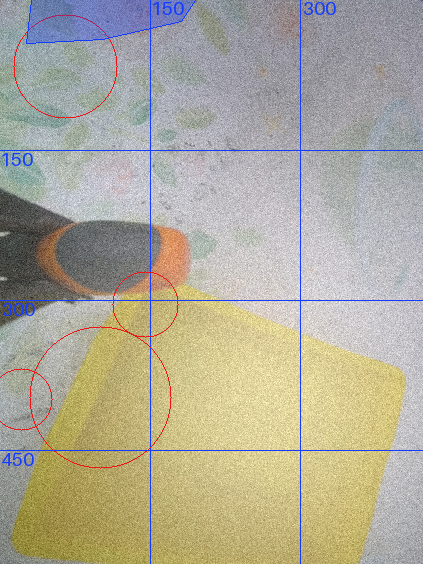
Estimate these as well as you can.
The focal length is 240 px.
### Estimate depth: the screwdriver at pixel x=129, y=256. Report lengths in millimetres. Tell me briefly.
Estimated at 70 millimetres.

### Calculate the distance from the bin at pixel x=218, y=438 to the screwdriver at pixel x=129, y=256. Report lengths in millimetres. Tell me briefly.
roughly 244 millimetres

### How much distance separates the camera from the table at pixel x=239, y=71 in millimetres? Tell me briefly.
That's 248 millimetres.

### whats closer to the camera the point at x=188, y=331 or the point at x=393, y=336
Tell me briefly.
The point at x=188, y=331 is closer.

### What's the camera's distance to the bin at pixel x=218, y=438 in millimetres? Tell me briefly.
The camera is 252 millimetres from the bin at pixel x=218, y=438.

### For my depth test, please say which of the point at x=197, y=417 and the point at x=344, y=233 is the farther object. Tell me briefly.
The point at x=344, y=233 is the farther one.

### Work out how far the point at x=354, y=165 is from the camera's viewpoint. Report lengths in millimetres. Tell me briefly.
Maybe 287 millimetres.

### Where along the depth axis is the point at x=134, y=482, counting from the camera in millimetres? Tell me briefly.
About 215 millimetres from the camera.

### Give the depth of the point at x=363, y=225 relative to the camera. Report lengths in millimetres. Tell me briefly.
That's 291 millimetres.

